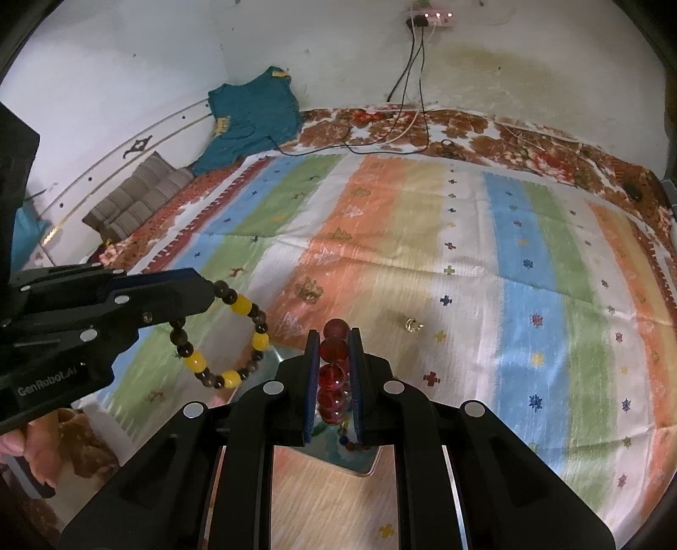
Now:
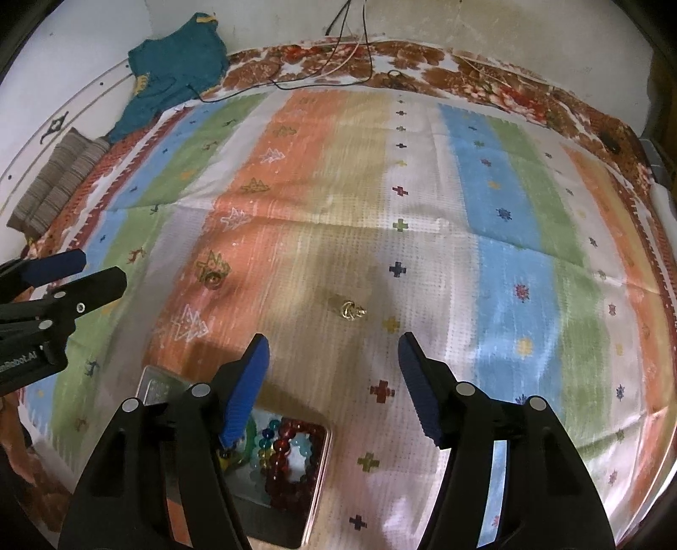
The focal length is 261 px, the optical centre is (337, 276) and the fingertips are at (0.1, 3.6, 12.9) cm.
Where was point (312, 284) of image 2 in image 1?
[386, 307]
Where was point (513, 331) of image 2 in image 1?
[528, 347]
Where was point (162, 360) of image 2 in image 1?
[263, 348]
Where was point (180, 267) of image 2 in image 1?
[280, 286]
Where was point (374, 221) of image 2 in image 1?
[431, 267]
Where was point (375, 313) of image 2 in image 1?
[429, 329]
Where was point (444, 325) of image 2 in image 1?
[477, 340]
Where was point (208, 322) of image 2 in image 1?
[305, 326]
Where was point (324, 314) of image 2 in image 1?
[393, 328]
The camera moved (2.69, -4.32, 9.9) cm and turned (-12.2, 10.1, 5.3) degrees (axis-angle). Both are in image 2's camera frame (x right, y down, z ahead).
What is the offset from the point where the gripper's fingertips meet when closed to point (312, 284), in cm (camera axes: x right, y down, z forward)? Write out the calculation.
Match in image 1: (386, 307)
Lens distortion: small
With the camera's turn undone = (386, 307) rotated by (12.2, -10.1, -5.3) degrees = (339, 249)
Disparity in y = 249 - 284 = -35 px
Pixels from centre = 249 - 276 = -27 px
Depth = (focal length × move down - pixels from centre × move ahead) / disparity = (261 × (-4.32) - (-27) × 9.9) / (-35) = (-1127.52 - (-267.3)) / (-35) = -860.22 / (-35) = 24.6 cm
Right of the camera = (x - centre x) × depth / focal length = (312 - 337) × 24.6 / 261 = -2.4 cm
Down from the camera = (y - centre y) × depth / focal length = (284 - 276) × 24.6 / 261 = 0.8 cm
From the fingertips = (right, down, depth) - fingertips = (-2.4, 0.8, 24.6) - (0.1, 3.6, 12.9) = (-2.5, -2.8, 11.7) cm
Is that point where the fingertips would close? no
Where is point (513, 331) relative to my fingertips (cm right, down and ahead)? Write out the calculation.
Match in image 1: (528, 347)
Lens distortion: too large to triangulate
Depth by eye ≈ 20.6 cm
Right of the camera ≈ 17.0 cm
Down from the camera ≈ 5.3 cm
From the fingertips = (right, down, depth) - fingertips = (17.0, 5.3, 20.6) - (0.1, 3.6, 12.9) = (16.9, 1.7, 7.7) cm
Is that point where the fingertips would close? no
